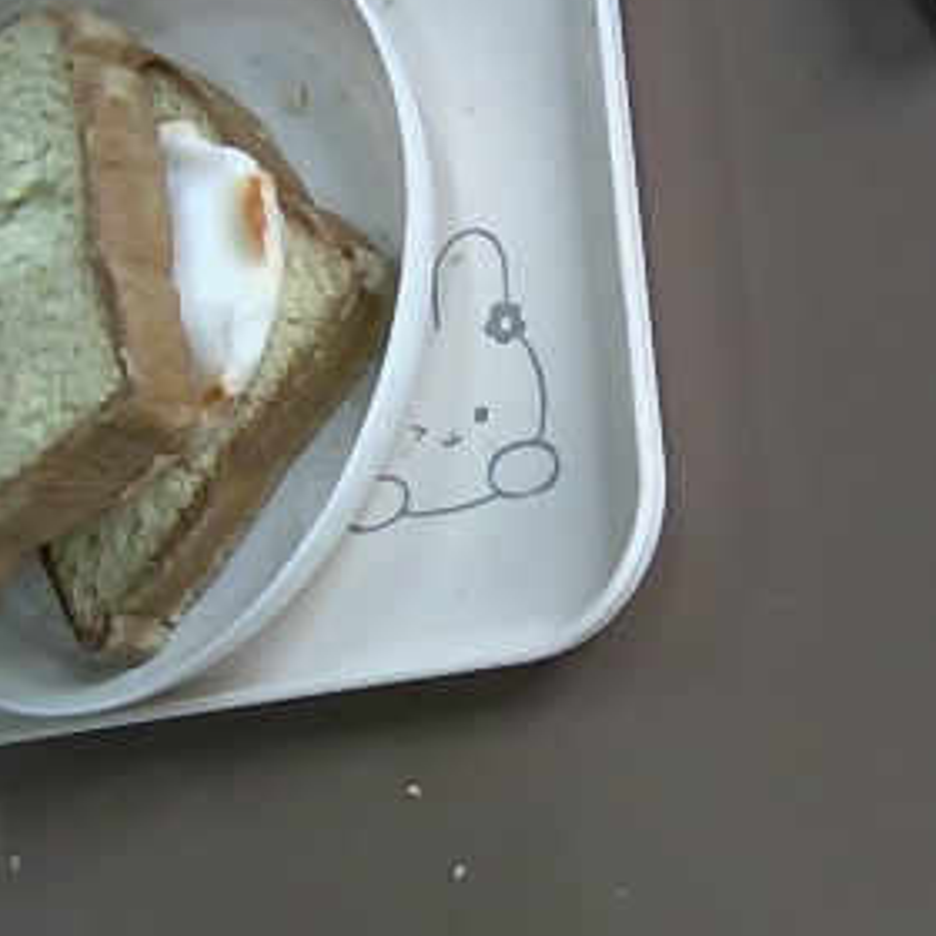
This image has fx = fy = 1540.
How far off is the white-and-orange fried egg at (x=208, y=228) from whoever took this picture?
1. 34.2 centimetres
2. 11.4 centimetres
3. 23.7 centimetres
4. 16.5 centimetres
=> 1
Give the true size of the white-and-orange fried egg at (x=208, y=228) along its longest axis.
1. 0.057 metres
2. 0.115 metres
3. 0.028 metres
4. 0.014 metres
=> 1
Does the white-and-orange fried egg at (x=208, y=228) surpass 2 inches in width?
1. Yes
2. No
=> 2
